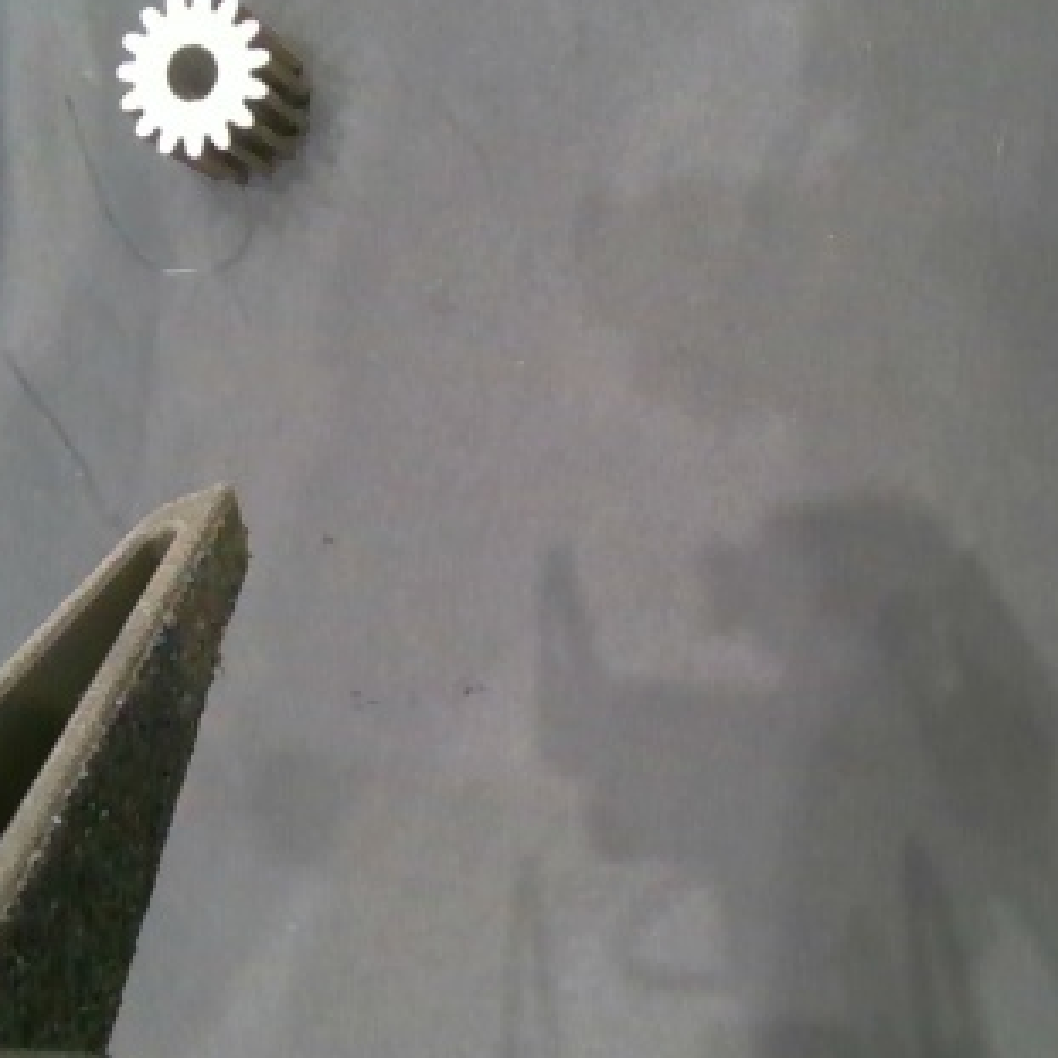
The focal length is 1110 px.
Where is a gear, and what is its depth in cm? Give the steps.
Position in the image: (216, 76)
Opposite edges: (167, 152), (262, 24)
Size in pixels = √((262 - 167)² + (152 - 24)²) = 159 px
Actual size ≈ 4.0 cm
Depth = focal length × actual size / size in pixels = 1110 × 4.0 / 159 = 27.9 cm
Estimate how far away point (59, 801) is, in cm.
8.1
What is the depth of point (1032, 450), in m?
0.27
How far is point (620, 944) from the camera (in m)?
0.30
